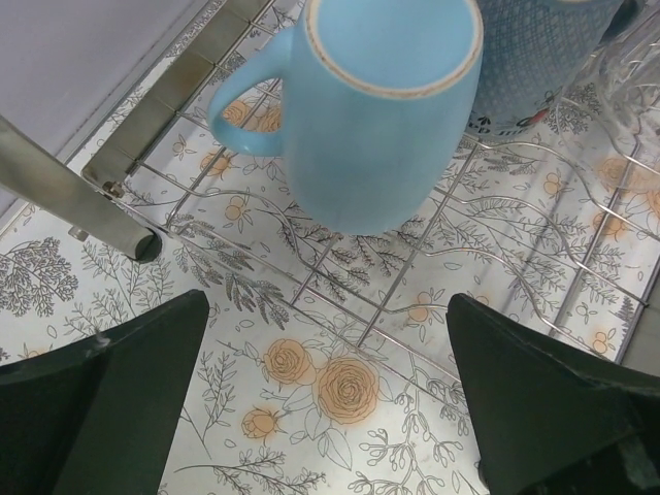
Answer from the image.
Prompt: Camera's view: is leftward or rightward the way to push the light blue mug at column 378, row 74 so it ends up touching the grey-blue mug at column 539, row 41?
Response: rightward

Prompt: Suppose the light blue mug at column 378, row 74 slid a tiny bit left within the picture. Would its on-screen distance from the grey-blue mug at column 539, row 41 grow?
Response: yes

